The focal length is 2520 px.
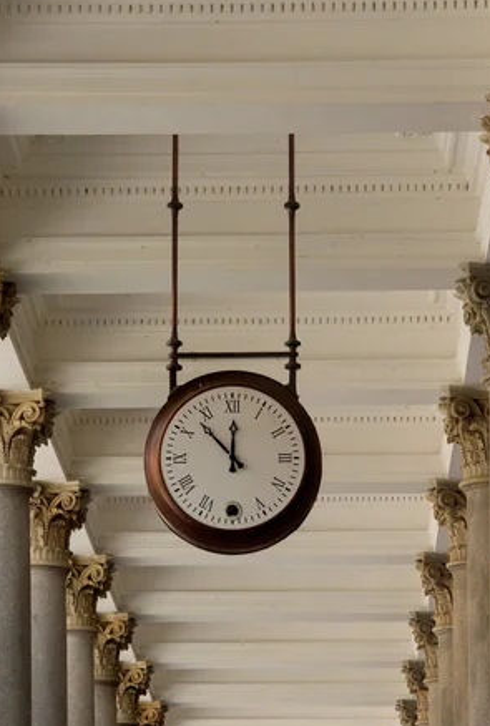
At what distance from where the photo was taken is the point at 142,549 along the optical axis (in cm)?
3182

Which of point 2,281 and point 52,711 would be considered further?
point 52,711

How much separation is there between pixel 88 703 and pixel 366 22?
16.0 m

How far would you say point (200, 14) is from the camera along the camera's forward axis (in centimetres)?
1702

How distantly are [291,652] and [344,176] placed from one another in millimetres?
21159

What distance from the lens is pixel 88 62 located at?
17056mm

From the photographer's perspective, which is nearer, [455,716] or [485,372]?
[485,372]

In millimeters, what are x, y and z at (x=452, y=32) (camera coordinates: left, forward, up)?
(-1396, 16968, 2223)

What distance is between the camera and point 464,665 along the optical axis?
25.9m

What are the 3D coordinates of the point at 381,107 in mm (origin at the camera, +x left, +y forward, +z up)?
(-919, 17007, 1725)

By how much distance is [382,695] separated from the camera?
45.7m

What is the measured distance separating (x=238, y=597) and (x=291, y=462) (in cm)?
2079

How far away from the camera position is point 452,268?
67.6 ft

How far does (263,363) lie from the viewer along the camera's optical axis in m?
25.7

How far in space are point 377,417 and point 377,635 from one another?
12.6 meters

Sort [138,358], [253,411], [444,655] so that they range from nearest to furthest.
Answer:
[253,411] < [138,358] < [444,655]

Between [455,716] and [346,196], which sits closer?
[346,196]

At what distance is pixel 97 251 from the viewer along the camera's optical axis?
2091 cm

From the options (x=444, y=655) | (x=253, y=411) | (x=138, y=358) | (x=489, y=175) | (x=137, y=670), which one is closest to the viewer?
(x=253, y=411)

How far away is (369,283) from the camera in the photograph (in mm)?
20984

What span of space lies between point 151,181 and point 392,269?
6.99 feet

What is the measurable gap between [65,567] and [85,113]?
35.1 ft

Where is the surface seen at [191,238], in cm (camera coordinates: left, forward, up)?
(44, 2096, 104)
